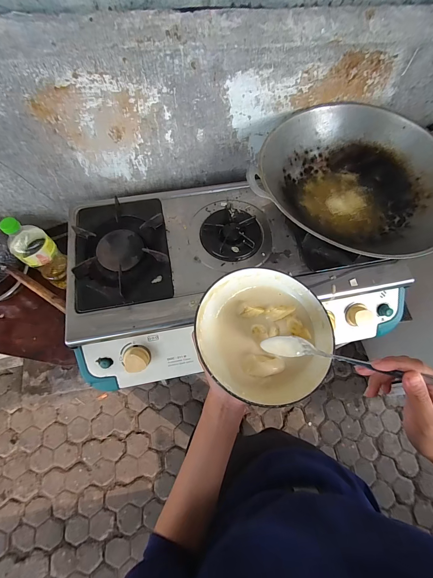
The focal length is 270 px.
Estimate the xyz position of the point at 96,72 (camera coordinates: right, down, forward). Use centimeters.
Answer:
(-20.9, -37.6, 47.4)

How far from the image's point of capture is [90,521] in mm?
1090

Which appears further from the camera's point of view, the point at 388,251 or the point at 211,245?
the point at 211,245

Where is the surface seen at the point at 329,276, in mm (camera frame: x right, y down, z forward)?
(239, -27, 574)

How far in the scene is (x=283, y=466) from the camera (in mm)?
372

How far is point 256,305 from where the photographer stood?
1.258 feet

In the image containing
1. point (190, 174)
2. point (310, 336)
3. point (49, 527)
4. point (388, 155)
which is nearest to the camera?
point (310, 336)

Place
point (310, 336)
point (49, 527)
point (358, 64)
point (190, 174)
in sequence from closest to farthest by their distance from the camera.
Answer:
point (310, 336), point (358, 64), point (190, 174), point (49, 527)

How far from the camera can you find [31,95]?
0.491 metres

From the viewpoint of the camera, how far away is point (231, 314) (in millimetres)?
376

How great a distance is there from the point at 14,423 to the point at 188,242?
4.070 feet

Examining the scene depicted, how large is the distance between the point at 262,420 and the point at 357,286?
929 millimetres

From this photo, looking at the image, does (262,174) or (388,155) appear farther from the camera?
(388,155)

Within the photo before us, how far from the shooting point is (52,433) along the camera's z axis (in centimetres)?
120.4

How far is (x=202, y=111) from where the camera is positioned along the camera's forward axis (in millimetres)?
566

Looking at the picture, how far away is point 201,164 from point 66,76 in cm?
31.2

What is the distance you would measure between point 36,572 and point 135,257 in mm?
1319

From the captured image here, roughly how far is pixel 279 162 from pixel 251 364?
0.444m

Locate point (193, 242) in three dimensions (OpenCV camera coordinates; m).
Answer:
(-0.051, -0.104, 0.606)

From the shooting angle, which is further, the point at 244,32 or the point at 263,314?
the point at 244,32

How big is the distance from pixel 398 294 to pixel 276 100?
1.613ft

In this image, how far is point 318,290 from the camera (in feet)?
1.854

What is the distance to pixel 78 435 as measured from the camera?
1211 mm
